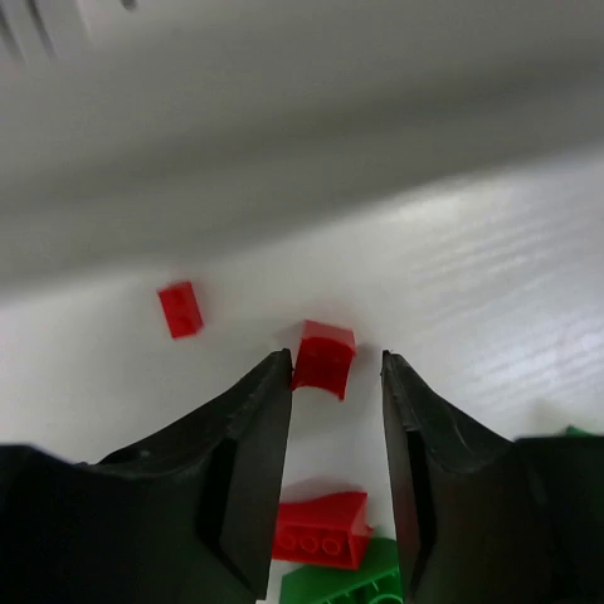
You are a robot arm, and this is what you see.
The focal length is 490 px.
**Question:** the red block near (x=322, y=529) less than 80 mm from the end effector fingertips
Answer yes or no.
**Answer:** yes

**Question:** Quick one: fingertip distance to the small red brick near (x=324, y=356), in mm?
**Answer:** The small red brick near (x=324, y=356) sits 5 mm from the gripper's fingertips.

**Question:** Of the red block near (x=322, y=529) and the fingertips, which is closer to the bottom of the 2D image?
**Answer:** The red block near (x=322, y=529) is closer to the bottom edge than the fingertips.

